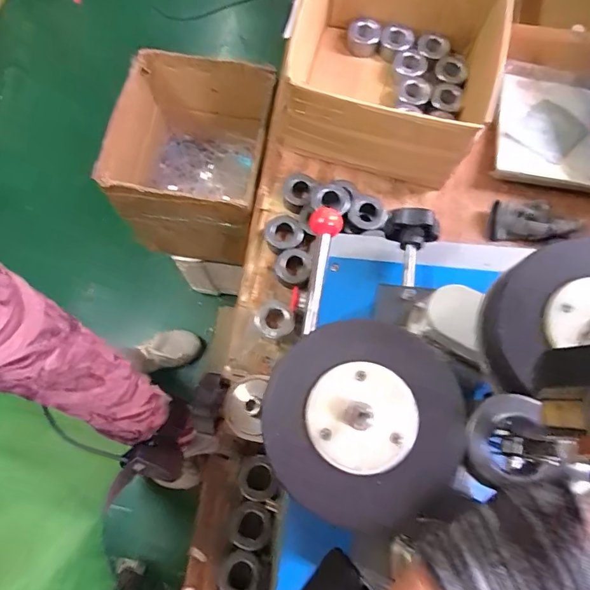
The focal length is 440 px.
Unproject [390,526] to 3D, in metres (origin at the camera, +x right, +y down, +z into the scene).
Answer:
(0.059, 0.142, 0.271)

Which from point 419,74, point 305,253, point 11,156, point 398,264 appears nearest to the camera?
point 398,264

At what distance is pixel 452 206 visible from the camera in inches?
31.64

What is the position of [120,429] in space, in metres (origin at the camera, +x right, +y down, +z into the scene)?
(-0.195, 0.150, 0.493)

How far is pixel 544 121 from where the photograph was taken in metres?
0.812

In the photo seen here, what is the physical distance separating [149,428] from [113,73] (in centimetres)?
175.7

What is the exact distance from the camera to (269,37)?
5.982 feet

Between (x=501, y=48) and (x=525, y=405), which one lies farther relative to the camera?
(x=501, y=48)

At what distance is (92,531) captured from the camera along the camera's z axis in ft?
2.497

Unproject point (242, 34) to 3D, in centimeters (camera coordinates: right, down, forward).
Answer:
(-21.8, -108.5, 183.9)

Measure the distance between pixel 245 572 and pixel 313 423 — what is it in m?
0.446

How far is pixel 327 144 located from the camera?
75.9cm

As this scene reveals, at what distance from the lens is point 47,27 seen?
174.1 centimetres

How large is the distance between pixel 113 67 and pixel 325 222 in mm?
1768

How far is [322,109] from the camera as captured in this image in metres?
0.685

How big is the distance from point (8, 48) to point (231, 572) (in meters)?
1.982

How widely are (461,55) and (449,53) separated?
2.2 centimetres

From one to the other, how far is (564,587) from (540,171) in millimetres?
741

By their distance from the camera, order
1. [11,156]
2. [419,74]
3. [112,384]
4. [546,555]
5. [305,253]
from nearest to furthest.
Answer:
[546,555]
[112,384]
[305,253]
[419,74]
[11,156]

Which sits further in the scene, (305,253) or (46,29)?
(46,29)

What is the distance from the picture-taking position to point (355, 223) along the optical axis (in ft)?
2.415

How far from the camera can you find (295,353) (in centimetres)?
31.0

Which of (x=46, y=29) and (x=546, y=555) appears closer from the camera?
(x=546, y=555)
